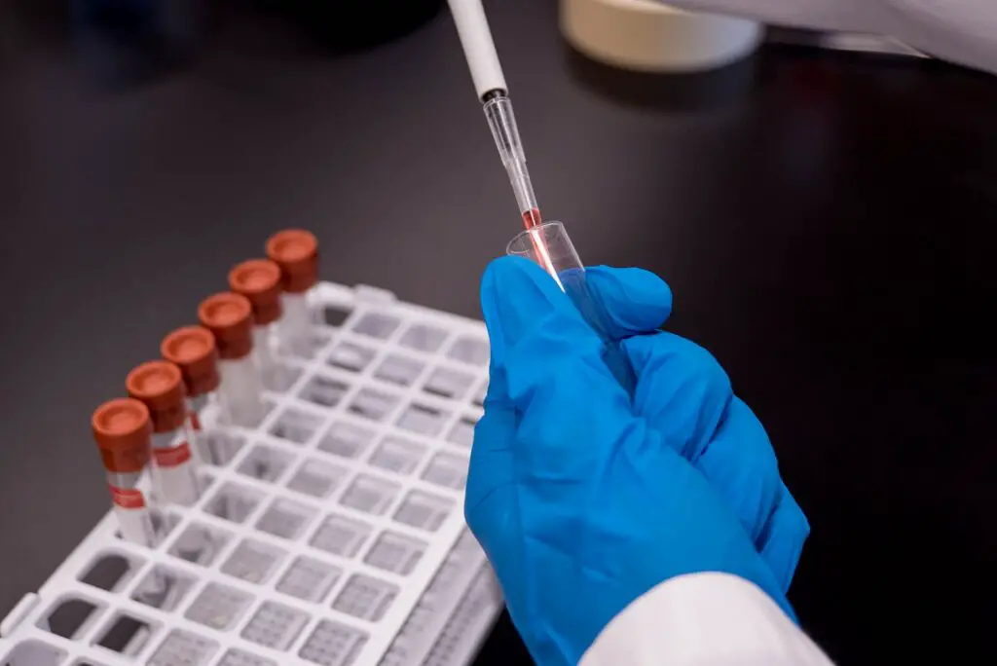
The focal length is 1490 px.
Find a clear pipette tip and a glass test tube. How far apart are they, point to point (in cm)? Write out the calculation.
Clear pipette tip: at (512, 156), depth: about 34.9 cm
Glass test tube: at (575, 287), depth: about 34.3 cm
Difference in the image plane: about 3.4 cm
Depth difference = 34.9 - 34.3 = 0.6 cm
Straight-line distance = sqrt(difference in the image plane^2 + depth difference^2) = sqrt(3.4^2 + 0.6^2) = 3.5 cm
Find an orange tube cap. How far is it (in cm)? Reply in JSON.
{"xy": [160, 392], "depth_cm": 39.1}
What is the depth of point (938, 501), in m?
0.43
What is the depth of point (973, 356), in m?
0.47
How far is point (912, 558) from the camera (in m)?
0.41
